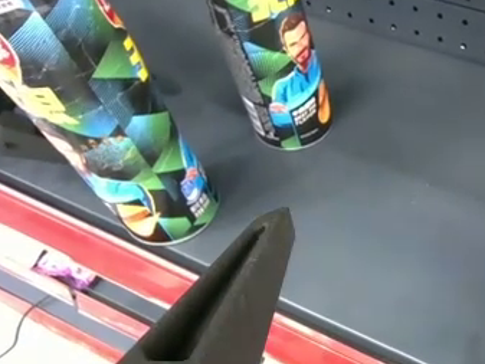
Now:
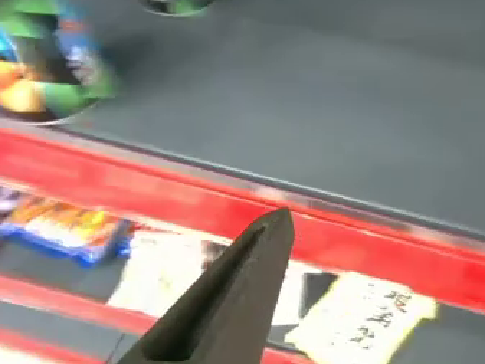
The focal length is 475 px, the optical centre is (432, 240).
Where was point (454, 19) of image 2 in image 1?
out of view
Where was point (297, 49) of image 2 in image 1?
[380, 188]
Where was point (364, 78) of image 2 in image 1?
[438, 226]
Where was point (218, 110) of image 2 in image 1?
[304, 247]
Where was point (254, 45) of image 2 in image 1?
[342, 180]
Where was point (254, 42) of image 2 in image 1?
[343, 176]
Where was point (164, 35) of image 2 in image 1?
[267, 161]
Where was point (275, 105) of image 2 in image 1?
[355, 248]
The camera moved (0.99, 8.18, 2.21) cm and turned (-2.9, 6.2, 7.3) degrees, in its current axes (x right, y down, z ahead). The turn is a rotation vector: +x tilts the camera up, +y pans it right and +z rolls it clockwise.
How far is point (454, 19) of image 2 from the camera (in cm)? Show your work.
Same point in image 1: out of view, so can't triangulate
Depth ≈ 34.8 cm
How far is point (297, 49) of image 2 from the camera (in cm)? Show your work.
Same point in image 1: (380, 188)
Lens distortion: small
Corrected for the turn = (380, 188) rotated by (2.9, -6.2, -7.3) degrees = (319, 173)
Disparity in y = 173 - 49 = 124 px
Pixels from centre = 173 - 240 = -67 px
Depth = (focal length × move down - pixels from centre × move ahead) / disparity = (475 × 8.18 - (-67) × 2.21) / 124 = (3885.5 - (-148.07)) / 124 = 4033.57 / 124 = 32.5 cm
